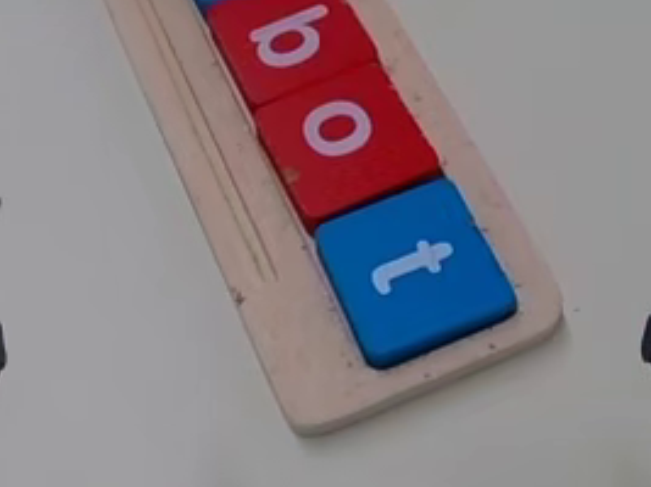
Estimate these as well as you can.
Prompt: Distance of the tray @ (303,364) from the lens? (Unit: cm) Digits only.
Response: 18.0

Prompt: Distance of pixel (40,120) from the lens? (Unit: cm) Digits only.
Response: 21.9

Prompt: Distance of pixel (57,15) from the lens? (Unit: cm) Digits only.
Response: 23.4

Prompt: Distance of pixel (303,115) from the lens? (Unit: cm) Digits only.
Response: 19.9

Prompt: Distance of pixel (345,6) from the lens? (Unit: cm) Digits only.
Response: 21.3

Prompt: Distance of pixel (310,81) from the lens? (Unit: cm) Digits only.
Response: 20.3

